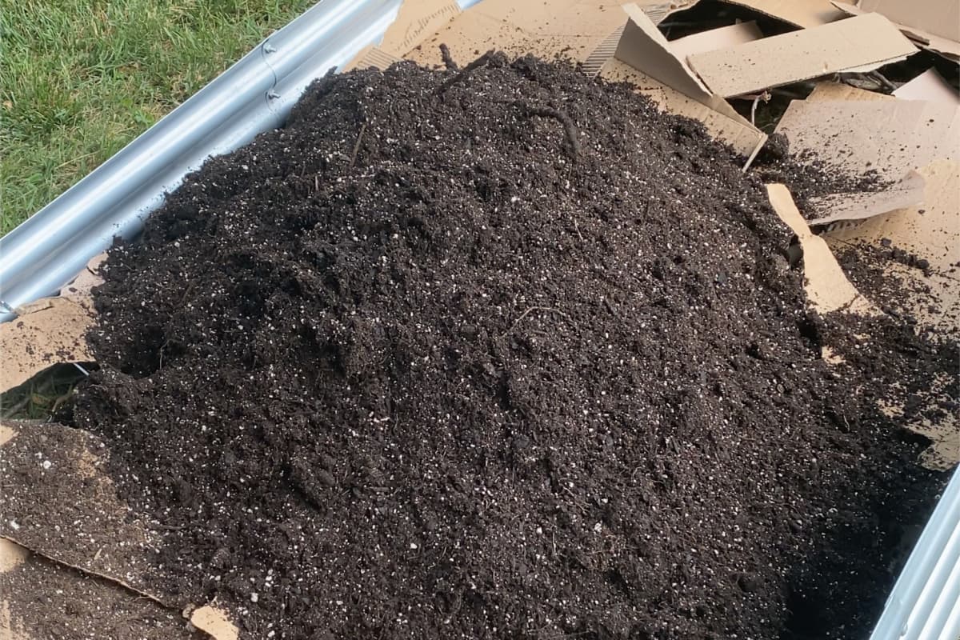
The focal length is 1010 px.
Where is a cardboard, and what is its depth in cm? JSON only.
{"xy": [802, 56], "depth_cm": 145.0}
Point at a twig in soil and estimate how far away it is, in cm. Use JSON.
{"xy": [527, 314], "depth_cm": 110.0}
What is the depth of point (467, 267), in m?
1.11
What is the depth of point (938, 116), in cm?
138.9
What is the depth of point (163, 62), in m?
1.65
